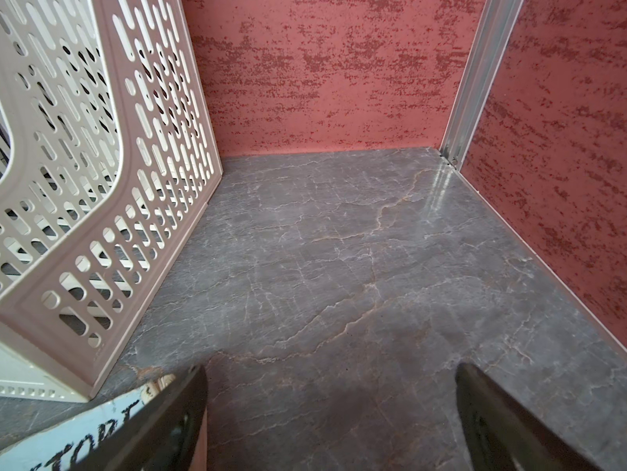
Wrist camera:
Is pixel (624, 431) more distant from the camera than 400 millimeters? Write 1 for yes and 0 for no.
0
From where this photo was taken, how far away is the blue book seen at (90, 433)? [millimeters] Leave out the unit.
140
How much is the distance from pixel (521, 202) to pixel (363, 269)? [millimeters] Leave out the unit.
265
